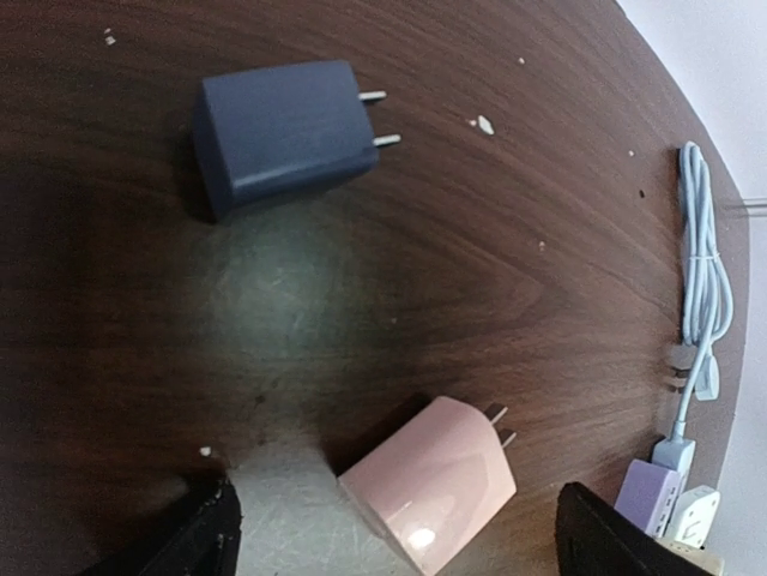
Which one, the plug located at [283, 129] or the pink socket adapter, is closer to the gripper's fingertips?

pink socket adapter

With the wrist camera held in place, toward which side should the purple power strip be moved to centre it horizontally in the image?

left

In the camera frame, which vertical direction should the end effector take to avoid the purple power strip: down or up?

up

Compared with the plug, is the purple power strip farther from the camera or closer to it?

farther

